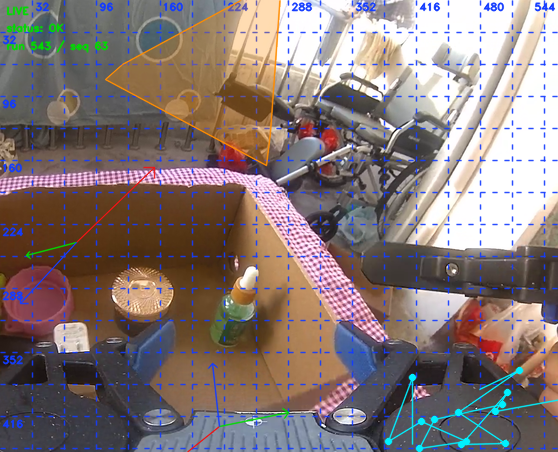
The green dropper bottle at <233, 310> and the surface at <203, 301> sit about 3.2 inches from each other.
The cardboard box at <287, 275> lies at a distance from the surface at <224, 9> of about 55.5 inches.
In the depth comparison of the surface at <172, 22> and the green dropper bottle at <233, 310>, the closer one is the green dropper bottle at <233, 310>.
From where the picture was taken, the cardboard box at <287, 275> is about 11.2 inches away.
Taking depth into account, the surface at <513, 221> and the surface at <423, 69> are 38.2 inches apart.
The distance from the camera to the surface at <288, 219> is 20.7 inches.
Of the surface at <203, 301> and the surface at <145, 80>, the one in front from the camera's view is the surface at <203, 301>.
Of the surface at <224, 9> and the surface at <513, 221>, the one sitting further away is the surface at <224, 9>.
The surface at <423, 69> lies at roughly 55.3 inches from the camera.
